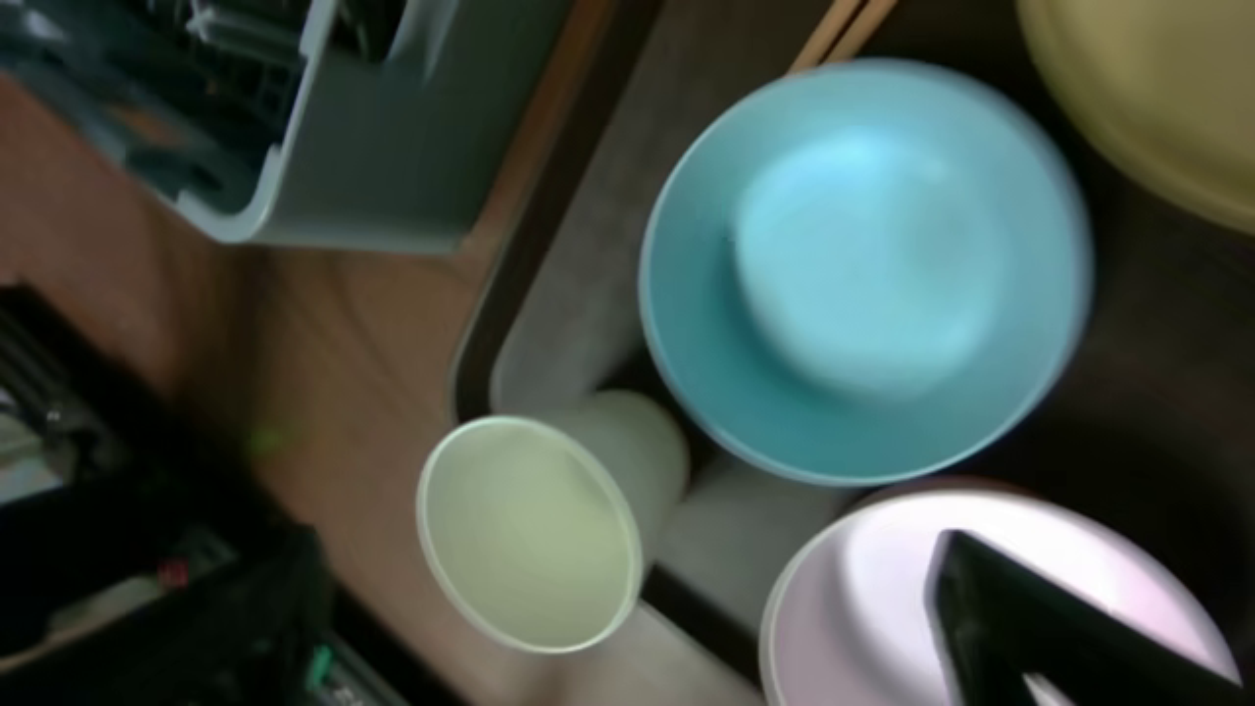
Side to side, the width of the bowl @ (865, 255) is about 12 cm.
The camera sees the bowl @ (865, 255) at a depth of 22 cm.
